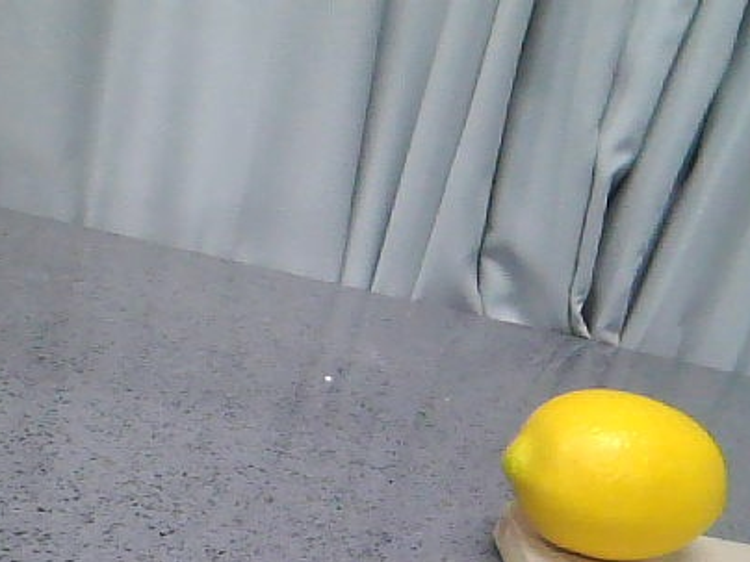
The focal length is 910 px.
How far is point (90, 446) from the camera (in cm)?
38.6
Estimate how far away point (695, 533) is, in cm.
34.5
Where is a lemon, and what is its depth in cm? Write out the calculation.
Position in the image: (615, 473)
Endpoints: (507, 474), (724, 474)
Apparent size = 724 − 507 = 217 px
True size ≈ 8.0 cm
Depth = focal length × true size ÷ apparent size = 910 × 8.0 ÷ 217 = 33.5 cm
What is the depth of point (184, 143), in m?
0.669
